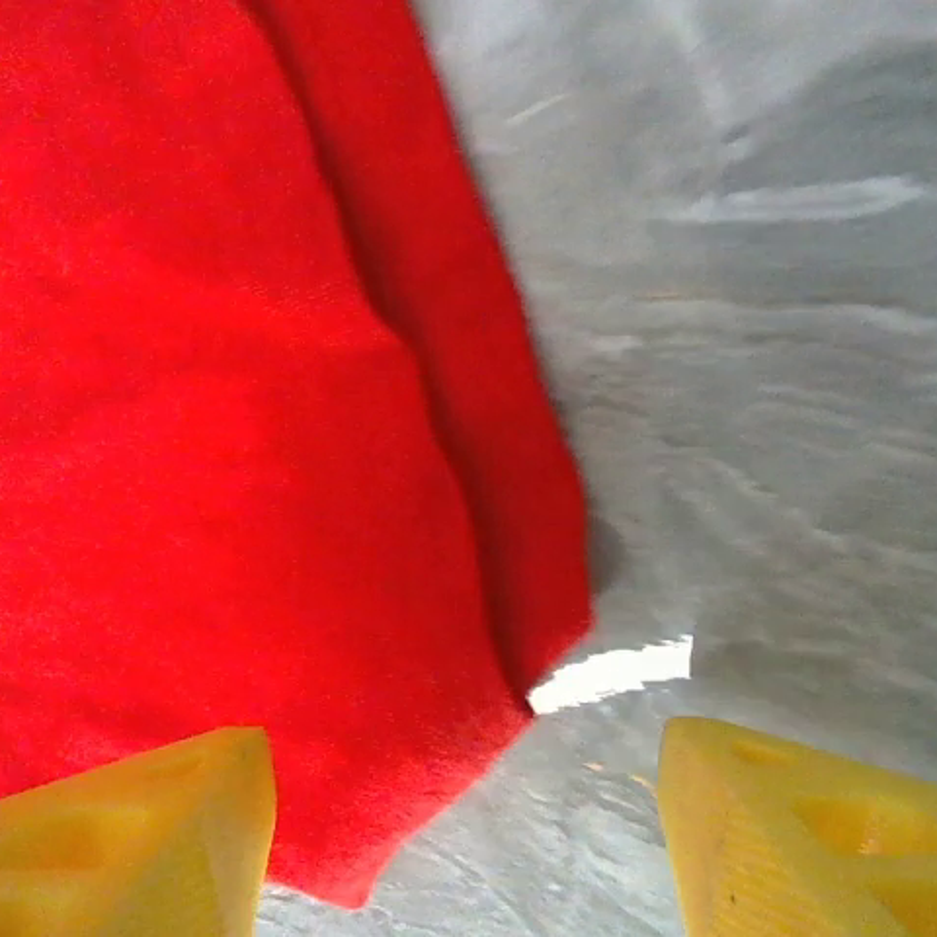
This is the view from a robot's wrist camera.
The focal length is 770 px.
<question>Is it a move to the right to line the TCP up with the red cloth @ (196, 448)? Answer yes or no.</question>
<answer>No</answer>
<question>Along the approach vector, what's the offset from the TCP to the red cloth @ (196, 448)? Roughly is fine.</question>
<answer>0.05 meters</answer>
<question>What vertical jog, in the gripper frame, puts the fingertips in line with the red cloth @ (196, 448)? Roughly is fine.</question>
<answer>Up: 0.02 meters</answer>
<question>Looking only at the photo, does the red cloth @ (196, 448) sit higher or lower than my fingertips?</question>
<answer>Higher</answer>
